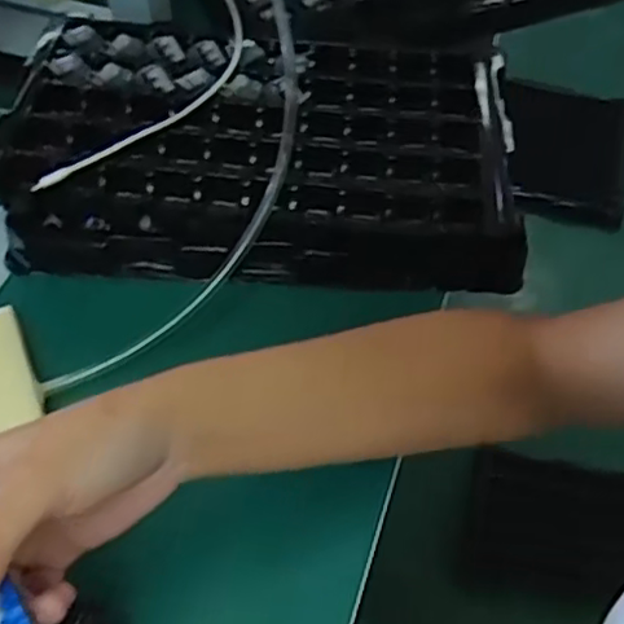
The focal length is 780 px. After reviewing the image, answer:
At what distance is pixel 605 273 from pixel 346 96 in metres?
1.14

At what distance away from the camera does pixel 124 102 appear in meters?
0.56

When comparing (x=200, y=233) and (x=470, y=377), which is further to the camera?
(x=200, y=233)

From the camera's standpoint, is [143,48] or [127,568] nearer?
[127,568]

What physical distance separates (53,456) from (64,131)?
0.32m

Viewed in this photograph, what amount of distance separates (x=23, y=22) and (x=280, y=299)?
422 millimetres

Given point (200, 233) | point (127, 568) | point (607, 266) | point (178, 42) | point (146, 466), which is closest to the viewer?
point (146, 466)

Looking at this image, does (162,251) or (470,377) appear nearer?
(470,377)

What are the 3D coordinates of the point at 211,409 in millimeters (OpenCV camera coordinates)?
(-46, 45, 364)

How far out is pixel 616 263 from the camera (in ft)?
5.16

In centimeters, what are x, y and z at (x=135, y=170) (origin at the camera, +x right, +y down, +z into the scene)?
(-11.9, -9.6, 52.1)

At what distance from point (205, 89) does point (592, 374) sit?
1.137ft

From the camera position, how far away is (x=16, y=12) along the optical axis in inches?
28.96

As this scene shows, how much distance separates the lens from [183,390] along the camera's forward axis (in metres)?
0.36

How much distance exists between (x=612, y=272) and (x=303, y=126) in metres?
1.20

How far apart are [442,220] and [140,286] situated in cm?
21.4

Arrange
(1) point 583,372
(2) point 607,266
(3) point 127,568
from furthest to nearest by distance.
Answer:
(2) point 607,266, (3) point 127,568, (1) point 583,372

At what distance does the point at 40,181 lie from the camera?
51.3 centimetres

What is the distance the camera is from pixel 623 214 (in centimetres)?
147.6

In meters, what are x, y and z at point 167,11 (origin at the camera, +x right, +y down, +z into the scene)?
(-0.122, -0.255, 0.644)

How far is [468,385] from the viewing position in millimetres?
417

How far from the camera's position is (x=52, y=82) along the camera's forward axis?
56.9 centimetres

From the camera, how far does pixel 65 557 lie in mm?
358
